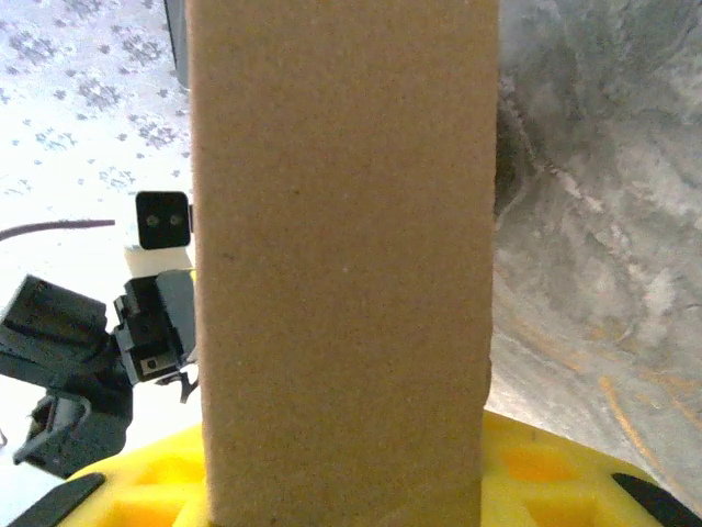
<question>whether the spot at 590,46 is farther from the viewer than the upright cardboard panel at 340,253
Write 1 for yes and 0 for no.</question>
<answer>1</answer>
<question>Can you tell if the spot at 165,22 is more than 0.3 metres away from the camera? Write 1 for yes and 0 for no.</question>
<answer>1</answer>
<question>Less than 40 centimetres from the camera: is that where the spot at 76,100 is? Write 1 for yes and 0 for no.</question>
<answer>0</answer>
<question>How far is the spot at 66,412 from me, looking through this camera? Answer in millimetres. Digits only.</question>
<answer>337</answer>
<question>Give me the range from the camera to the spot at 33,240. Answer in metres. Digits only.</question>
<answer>0.601</answer>
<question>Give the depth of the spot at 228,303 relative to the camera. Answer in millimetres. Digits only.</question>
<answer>51</answer>
